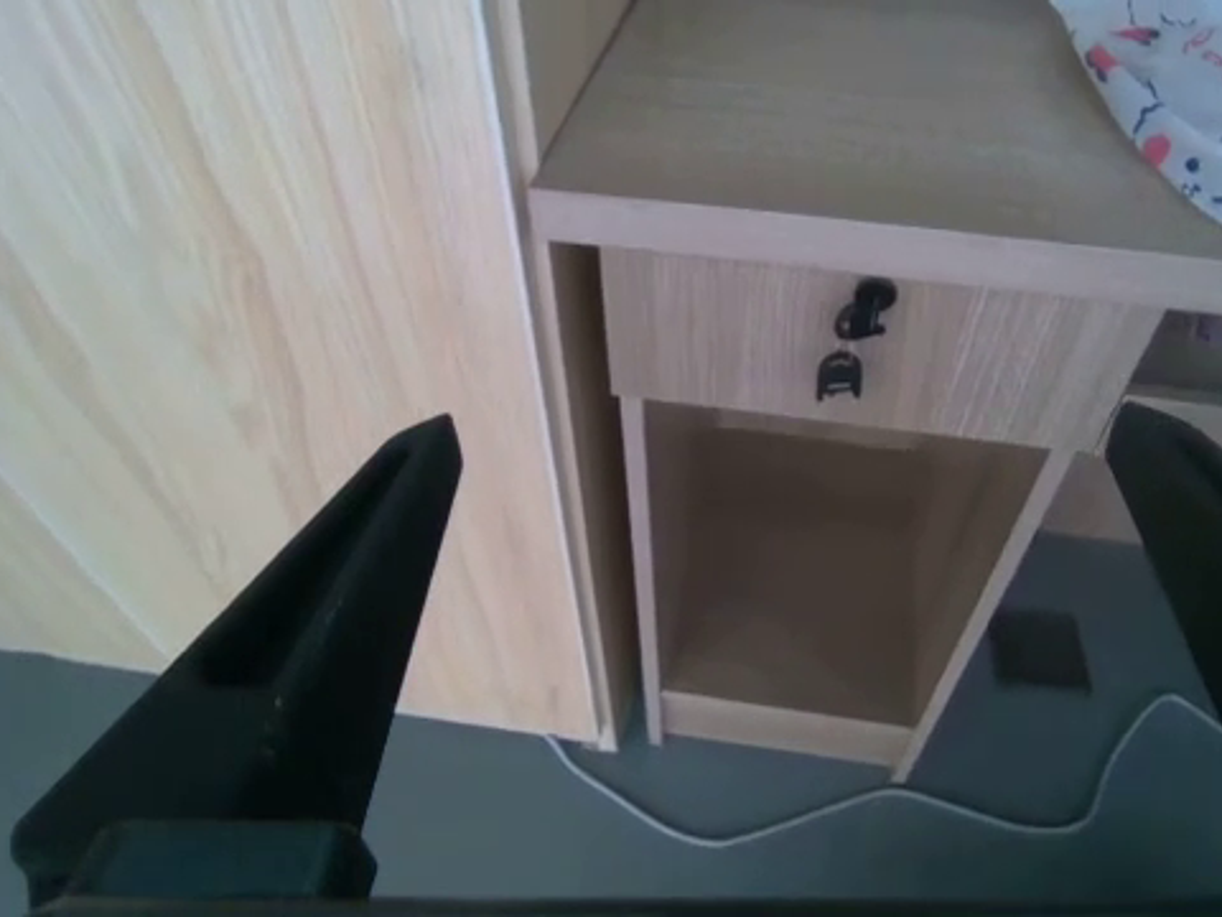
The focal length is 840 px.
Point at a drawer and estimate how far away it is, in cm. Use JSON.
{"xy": [999, 365], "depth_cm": 46.4}
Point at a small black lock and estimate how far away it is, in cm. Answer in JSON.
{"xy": [841, 365], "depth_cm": 44.5}
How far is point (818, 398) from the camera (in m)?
0.461
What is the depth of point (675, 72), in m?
0.493
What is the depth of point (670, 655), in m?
0.893
